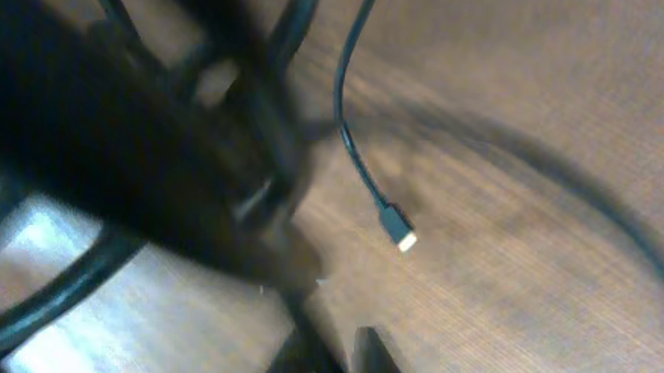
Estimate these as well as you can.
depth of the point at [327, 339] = 0.313 metres
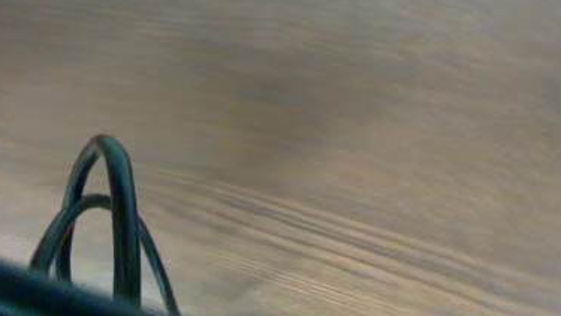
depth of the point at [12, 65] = 0.538 metres
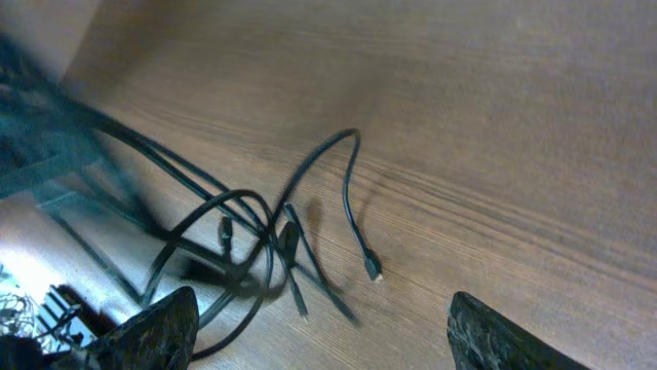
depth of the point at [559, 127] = 0.304 metres
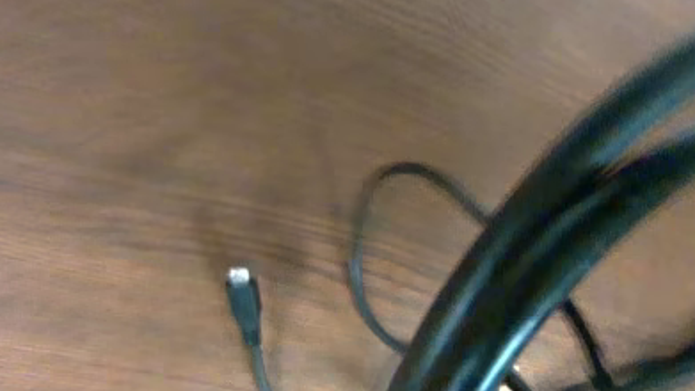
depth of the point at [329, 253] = 0.341 metres
